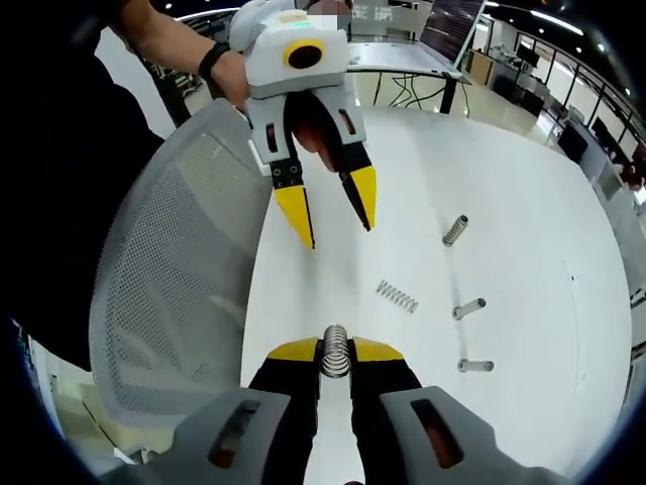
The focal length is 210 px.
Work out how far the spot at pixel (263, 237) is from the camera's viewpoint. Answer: 29.8 cm
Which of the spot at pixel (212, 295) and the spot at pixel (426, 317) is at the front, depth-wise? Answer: the spot at pixel (426, 317)
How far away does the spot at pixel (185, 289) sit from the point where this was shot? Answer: 24.7 cm
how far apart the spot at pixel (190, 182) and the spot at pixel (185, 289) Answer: 15.4 cm
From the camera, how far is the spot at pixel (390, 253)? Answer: 27.2 cm
